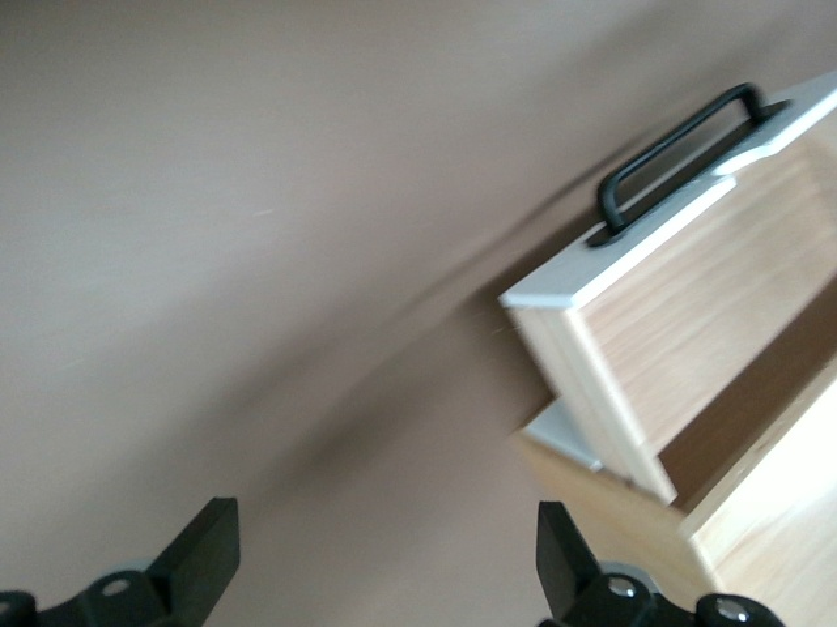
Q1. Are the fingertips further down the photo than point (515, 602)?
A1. No.

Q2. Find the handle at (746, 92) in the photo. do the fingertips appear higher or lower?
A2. The fingertips are lower in the photo.

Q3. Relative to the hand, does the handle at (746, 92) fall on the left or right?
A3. Horizontally, the handle at (746, 92) is offset from the gripper to the right.

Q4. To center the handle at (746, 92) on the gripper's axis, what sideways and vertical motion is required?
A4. The sideways and vertical offset from the gripper's axis to the handle at (746, 92) is 276 mm right and 227 mm up.

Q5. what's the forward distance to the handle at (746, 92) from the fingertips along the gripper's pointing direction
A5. Along where the gripper points, the separation between its tips and the handle at (746, 92) is 270 mm.

